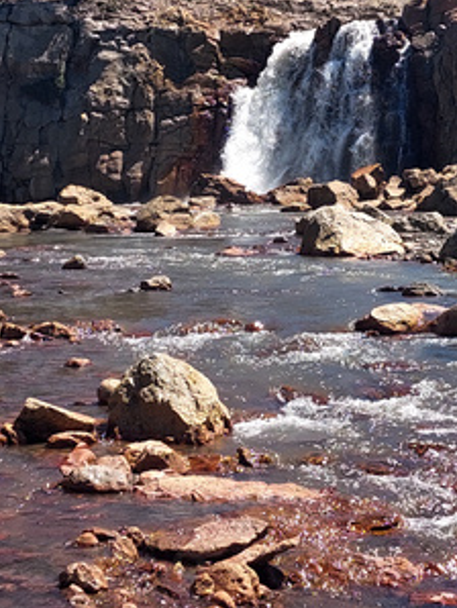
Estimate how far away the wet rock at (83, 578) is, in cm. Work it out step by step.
Opposite edges: (58, 576), (108, 585)
Physical size ~ 30.9 cm
Size in pixels = sqrt((108 - 58)**2 + (585 - 576)**2) = 51 px
Focal length ~ 990 px
Depth = focal length * physical size / size in pixels = 990 * 30.9 / 51 = 599.8 cm
